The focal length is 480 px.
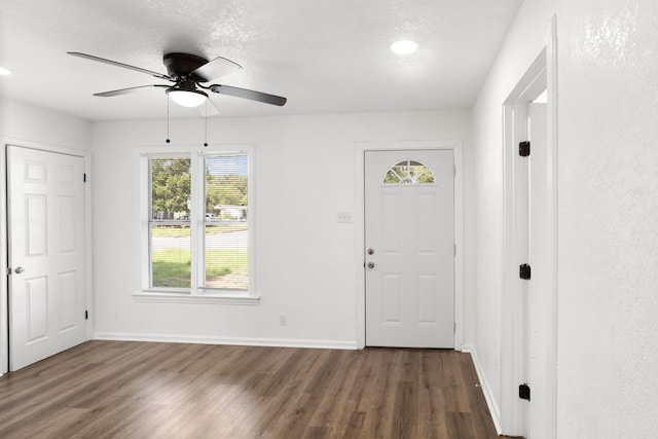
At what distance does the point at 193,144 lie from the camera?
5.19m

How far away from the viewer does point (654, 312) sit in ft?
3.37

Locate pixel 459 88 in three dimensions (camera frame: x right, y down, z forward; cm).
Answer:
(107, -108, 397)

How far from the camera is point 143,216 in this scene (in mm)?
5355

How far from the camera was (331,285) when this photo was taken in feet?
16.4

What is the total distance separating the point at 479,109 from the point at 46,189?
4.14 metres

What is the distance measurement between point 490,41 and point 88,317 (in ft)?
15.9

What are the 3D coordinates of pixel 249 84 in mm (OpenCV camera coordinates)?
(-629, -1064, 3795)

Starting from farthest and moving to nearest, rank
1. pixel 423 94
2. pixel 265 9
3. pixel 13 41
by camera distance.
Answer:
pixel 423 94 > pixel 13 41 > pixel 265 9

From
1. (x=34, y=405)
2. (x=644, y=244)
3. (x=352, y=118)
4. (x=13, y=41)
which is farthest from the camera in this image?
(x=352, y=118)

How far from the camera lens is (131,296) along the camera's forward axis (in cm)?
532

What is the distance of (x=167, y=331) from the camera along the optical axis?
5.27 metres

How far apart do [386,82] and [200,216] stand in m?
2.58

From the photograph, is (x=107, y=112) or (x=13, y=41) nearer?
(x=13, y=41)

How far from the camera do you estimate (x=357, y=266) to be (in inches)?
194

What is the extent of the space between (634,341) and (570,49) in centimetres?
96

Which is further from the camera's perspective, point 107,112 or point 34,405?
point 107,112

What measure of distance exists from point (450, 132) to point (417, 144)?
0.34 m

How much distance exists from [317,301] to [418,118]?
7.04 feet

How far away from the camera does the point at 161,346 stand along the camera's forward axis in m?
5.05

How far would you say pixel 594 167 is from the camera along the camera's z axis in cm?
136

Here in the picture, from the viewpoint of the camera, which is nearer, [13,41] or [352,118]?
[13,41]

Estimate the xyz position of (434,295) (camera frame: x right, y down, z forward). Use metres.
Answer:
(1.07, 0.77, 4.86)
